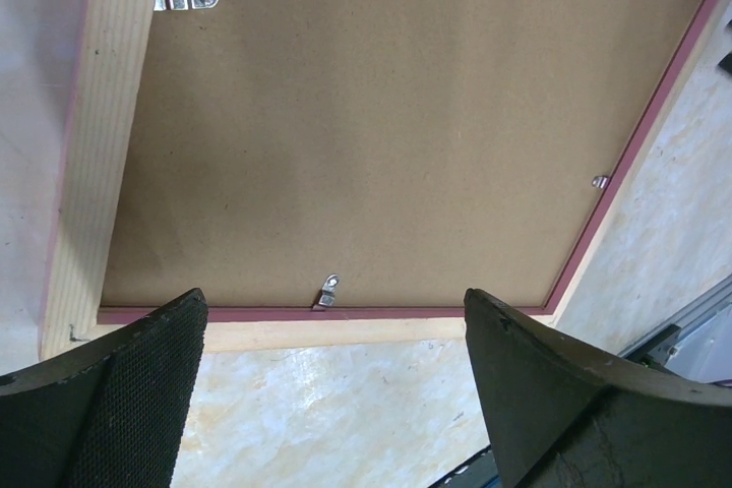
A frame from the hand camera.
Does the direction the gripper faces take it within 3.7 centimetres of the metal clip @ (323, 304)?
[a] Yes
[b] No
Answer:
[b]
Where along the depth axis is the metal clip @ (323, 304), counting from the camera?
[a] 22 centimetres
[b] 15 centimetres
[c] 32 centimetres
[d] 47 centimetres
Answer:
[a]
